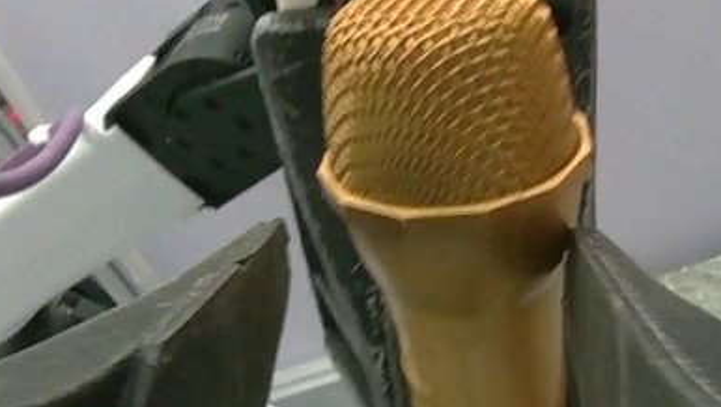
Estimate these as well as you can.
point (305, 215) camera distance: 8 inches.
point (17, 396)-to-point (716, 152) depth gap: 25 inches.
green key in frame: No.
microphone pixel: (456, 144)
